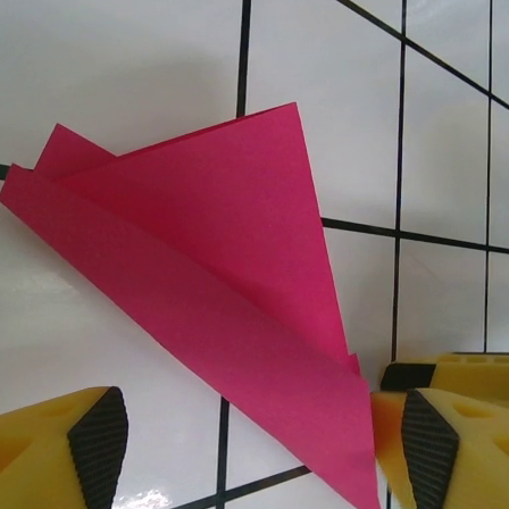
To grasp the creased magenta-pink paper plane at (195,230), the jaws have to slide left.
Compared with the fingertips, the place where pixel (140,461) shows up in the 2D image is lower.
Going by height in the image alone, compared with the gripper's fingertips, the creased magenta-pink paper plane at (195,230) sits higher.
